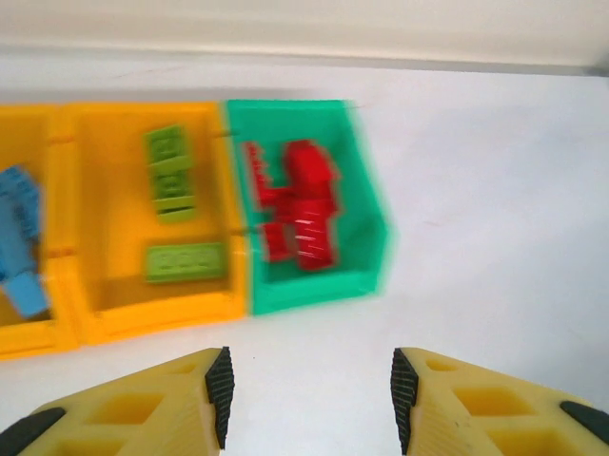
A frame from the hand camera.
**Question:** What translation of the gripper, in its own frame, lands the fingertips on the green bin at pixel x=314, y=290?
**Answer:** right: 0.5 cm, down: 11.3 cm, forward: 19.4 cm

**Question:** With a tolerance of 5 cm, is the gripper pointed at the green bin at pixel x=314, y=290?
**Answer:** nope

